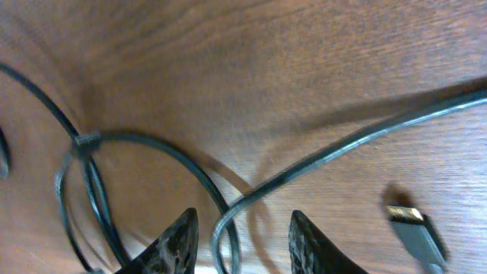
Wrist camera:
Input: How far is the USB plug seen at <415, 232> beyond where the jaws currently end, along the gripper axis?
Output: 0.5 inches.
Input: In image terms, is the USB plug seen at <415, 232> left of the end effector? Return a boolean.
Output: False
